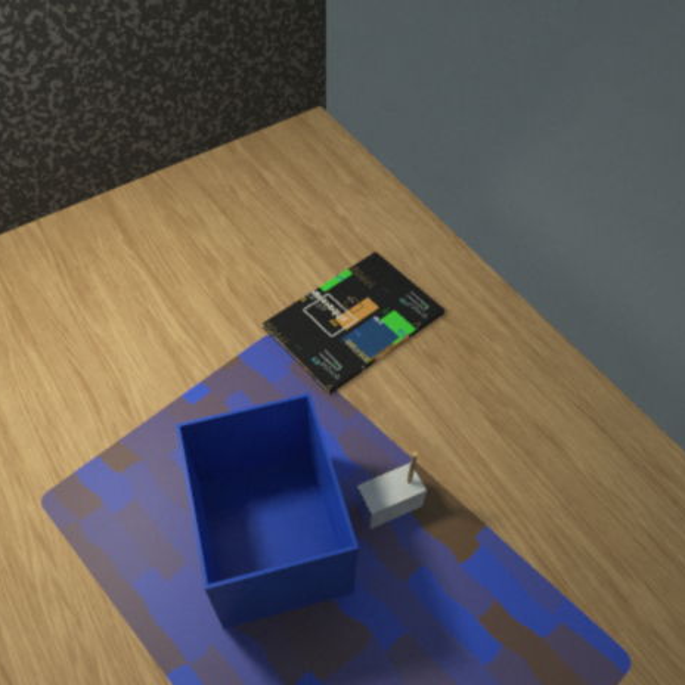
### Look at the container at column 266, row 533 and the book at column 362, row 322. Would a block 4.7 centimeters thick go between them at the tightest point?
Yes.

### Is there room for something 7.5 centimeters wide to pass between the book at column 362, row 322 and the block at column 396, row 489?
Yes.

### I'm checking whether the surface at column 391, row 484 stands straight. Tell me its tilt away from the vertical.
~90 deg.

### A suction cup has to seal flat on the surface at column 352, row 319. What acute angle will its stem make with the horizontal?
~90 deg.

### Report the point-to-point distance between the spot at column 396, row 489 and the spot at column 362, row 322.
~24.6 centimeters.

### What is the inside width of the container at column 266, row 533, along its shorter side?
~12.7 centimeters.

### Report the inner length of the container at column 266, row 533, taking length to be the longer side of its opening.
~15.6 centimeters.

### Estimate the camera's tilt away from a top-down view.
~36 deg.

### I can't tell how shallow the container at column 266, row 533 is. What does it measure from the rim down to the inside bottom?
~12.5 centimeters.

